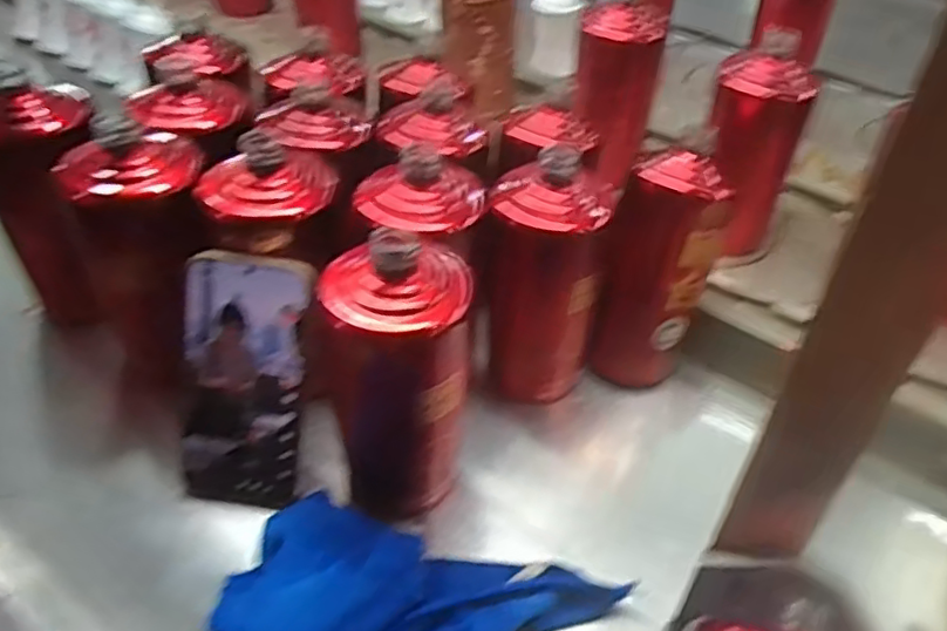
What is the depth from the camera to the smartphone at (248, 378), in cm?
44.5
